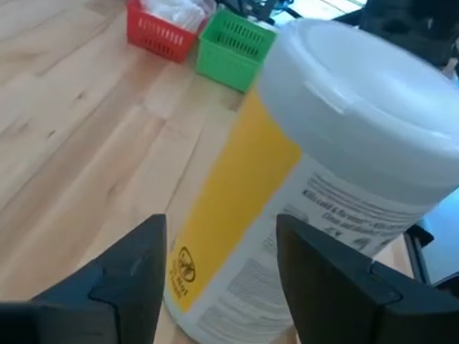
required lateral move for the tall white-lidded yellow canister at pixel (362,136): Right
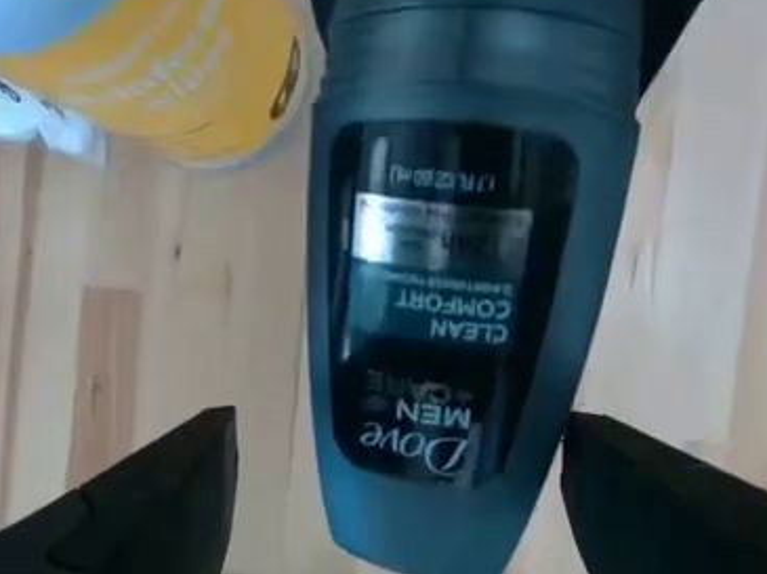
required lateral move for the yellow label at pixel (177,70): Left
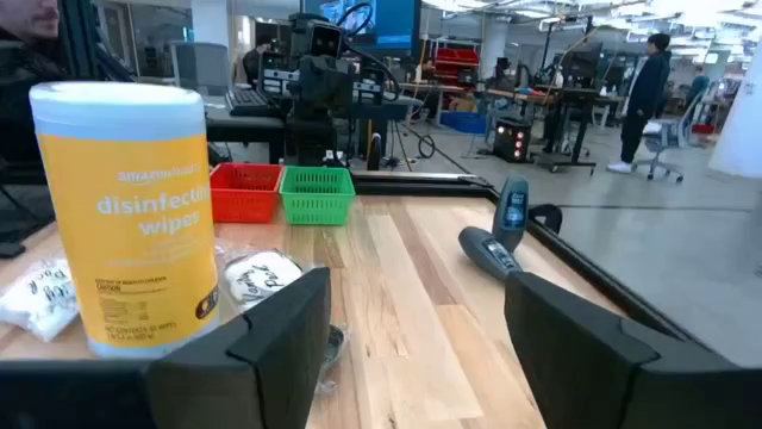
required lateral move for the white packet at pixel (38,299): Left
